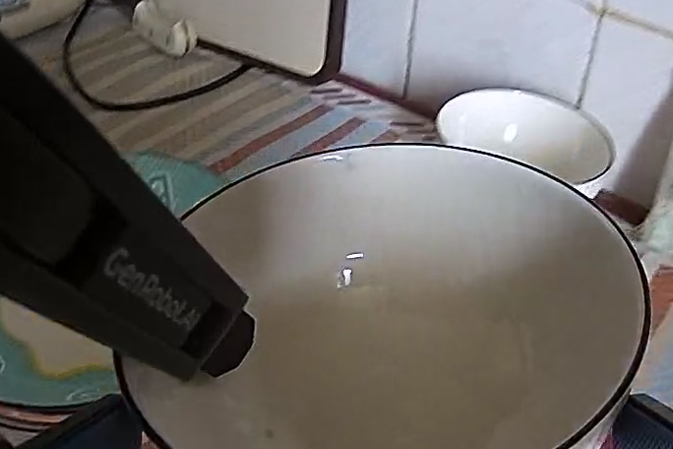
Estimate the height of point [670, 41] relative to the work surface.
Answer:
It's 12.3 cm up.
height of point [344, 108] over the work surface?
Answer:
It's 0.0 cm up.
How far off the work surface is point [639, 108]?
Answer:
It's 6.7 cm up.
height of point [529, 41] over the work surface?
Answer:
It's 8.5 cm up.
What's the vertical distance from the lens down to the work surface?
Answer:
The camera is at 29.3 cm.
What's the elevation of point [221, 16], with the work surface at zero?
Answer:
It's 3.8 cm up.
